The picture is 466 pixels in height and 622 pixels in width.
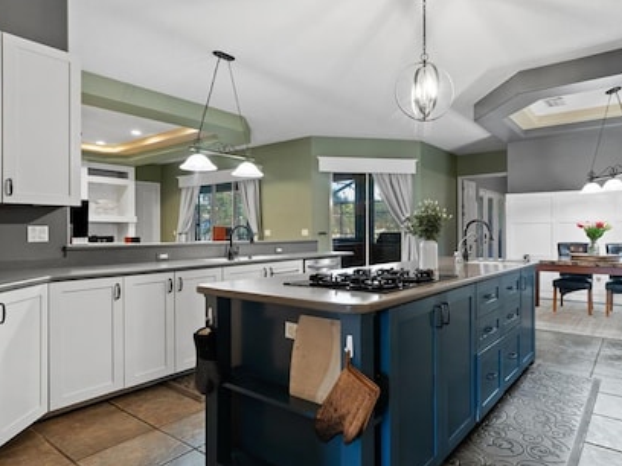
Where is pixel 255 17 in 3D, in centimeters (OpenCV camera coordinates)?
(-39, -167, 322)

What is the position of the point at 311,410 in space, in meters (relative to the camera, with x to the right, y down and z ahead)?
(0.02, 0.67, 1.51)

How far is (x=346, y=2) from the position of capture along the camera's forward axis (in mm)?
2892

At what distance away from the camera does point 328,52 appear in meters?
3.73

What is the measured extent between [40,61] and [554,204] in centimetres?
658

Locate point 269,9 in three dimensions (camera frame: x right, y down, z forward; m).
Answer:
(-0.28, -1.67, 3.09)

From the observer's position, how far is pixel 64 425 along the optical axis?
104 inches

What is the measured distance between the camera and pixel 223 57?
3.96 metres

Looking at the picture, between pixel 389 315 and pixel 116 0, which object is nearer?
pixel 389 315

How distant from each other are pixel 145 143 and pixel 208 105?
2.99 meters

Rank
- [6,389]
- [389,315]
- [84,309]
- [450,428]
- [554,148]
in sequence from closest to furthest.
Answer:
[389,315] < [450,428] < [6,389] < [84,309] < [554,148]

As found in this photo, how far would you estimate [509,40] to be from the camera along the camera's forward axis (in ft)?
10.7

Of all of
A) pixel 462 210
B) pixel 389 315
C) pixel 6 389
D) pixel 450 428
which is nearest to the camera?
pixel 389 315

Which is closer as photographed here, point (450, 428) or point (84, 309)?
point (450, 428)

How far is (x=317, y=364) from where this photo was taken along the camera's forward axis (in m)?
1.58

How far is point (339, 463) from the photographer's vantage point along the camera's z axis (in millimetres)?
1571

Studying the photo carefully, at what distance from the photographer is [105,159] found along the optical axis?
28.8ft

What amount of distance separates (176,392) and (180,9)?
9.24 feet

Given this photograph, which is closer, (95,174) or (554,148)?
(554,148)

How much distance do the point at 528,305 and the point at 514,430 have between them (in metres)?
1.14

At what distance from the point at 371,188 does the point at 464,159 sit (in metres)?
2.47

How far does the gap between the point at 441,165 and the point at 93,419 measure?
6.47 meters

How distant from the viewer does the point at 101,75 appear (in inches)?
182
